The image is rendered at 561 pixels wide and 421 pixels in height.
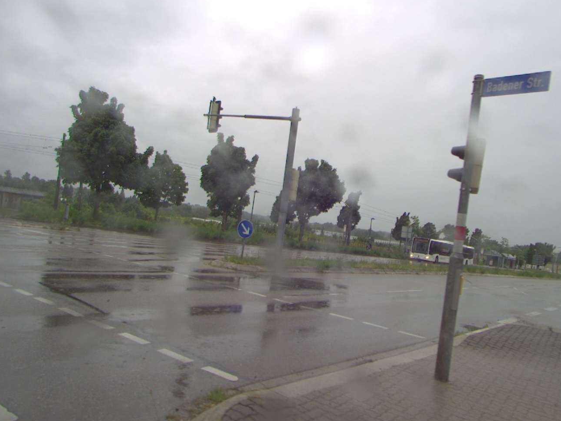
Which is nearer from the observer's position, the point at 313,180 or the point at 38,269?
the point at 38,269

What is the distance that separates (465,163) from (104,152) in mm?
30266

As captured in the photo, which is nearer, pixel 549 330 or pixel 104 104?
pixel 549 330

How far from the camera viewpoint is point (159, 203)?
52.9m

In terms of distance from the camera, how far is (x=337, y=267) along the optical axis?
668 inches

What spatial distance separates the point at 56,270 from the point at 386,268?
47.3 feet

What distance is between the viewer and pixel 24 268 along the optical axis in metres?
8.96

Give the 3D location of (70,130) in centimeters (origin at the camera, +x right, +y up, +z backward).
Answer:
(-1533, 561, -3282)

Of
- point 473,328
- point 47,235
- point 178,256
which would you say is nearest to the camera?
point 473,328

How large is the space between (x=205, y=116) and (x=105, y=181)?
17475 mm

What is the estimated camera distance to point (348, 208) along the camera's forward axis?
74093 mm

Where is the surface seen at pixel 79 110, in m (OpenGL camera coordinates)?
(-15.06, 7.24, -33.73)

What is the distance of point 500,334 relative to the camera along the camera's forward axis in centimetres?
748

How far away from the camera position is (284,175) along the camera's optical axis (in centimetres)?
1562

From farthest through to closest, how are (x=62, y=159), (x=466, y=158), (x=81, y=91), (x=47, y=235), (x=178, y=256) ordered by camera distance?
(x=81, y=91), (x=62, y=159), (x=47, y=235), (x=178, y=256), (x=466, y=158)

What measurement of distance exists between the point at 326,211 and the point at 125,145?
73.8 feet

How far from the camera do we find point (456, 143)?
15.5 feet

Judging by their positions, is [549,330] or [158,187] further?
[158,187]

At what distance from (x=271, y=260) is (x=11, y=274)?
8.37 meters

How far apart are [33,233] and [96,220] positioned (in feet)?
55.7

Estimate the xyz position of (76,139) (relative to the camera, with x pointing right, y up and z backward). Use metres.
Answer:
(-14.55, 4.87, -32.03)

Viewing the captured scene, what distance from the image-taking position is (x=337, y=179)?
45.8 meters

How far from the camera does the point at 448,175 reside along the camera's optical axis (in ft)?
15.8
